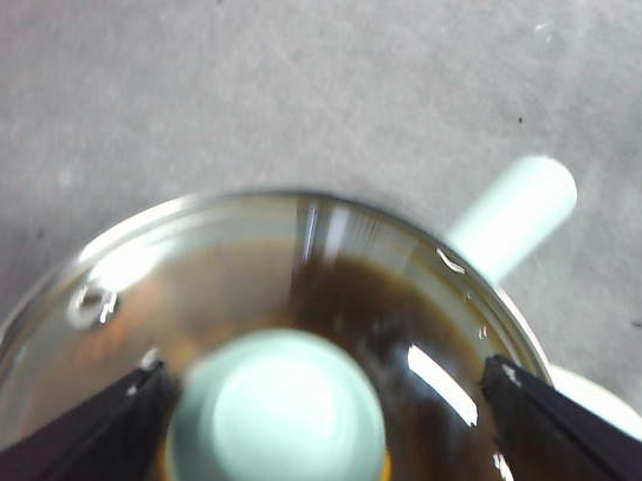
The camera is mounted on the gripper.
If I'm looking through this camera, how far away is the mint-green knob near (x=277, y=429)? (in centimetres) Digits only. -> 10.9
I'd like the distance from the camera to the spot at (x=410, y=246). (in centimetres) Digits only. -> 17.9
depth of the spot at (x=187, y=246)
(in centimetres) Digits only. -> 17.0
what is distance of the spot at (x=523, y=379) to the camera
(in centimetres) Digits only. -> 10.3
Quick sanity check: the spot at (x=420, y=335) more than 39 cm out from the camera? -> no
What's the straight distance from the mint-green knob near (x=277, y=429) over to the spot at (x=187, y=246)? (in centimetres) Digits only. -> 7.9
